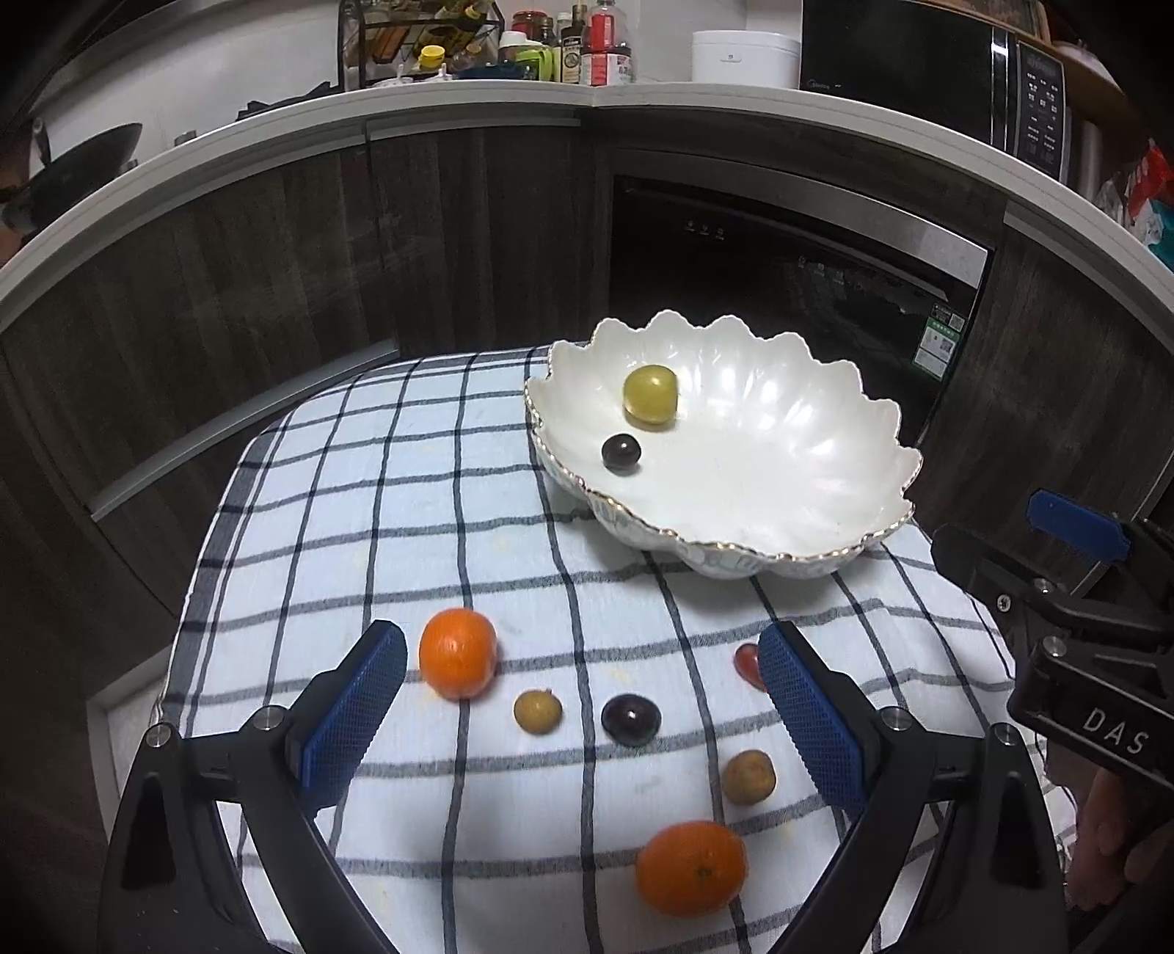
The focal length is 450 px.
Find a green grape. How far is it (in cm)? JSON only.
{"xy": [649, 395], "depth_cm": 34.0}
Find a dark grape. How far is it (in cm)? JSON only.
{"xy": [620, 451], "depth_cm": 31.4}
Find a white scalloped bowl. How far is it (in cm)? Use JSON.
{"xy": [829, 470], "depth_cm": 32.5}
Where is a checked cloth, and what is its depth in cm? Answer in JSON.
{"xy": [411, 514], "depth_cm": 30.4}
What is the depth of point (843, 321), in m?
0.473
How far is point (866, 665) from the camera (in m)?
0.216
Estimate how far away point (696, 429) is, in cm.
36.7
